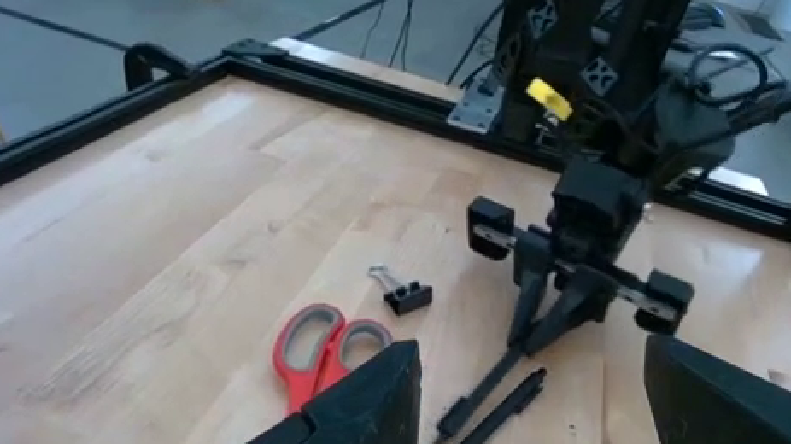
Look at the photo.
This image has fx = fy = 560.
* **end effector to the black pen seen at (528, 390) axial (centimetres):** 22.3
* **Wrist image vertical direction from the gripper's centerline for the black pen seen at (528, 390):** down
